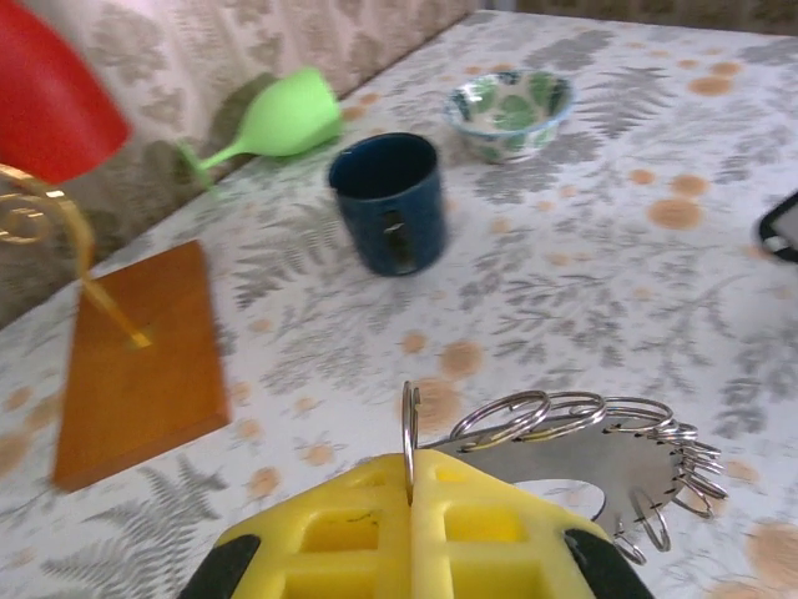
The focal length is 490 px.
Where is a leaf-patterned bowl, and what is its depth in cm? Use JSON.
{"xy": [508, 112], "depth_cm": 51.0}
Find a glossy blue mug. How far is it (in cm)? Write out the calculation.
Location: (383, 180)
Endpoints: (370, 137), (423, 268)
Size in pixels = √((423 - 370)² + (268 - 137)²) = 141 px
Physical size ≈ 11.6 cm
Depth = focal length · physical size / size in pixels = 490 · 11.6 / 141 = 40.3 cm
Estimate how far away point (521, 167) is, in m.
0.479
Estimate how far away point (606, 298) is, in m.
0.353
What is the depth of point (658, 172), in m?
0.434
